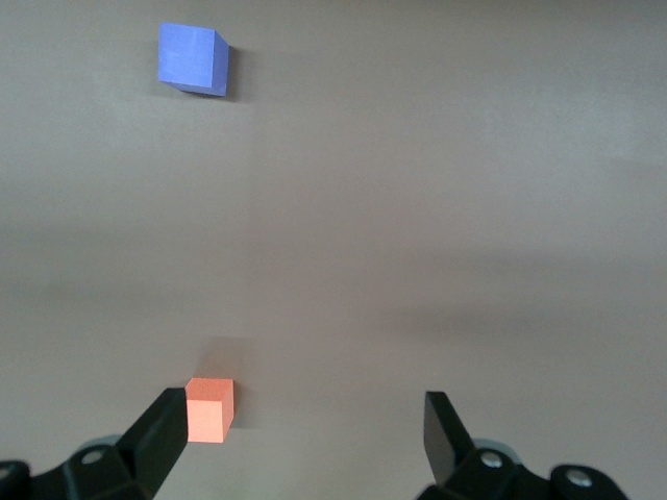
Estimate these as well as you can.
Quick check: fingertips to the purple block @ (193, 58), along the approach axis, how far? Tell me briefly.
30.6 centimetres in the pointing direction.

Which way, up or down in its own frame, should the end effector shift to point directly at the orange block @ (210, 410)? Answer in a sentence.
Move down.

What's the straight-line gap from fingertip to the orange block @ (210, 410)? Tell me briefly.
Roughly 43.1 centimetres.

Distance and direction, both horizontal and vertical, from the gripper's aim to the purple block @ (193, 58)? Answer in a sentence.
That's 14.3 centimetres left and 23.8 centimetres up.

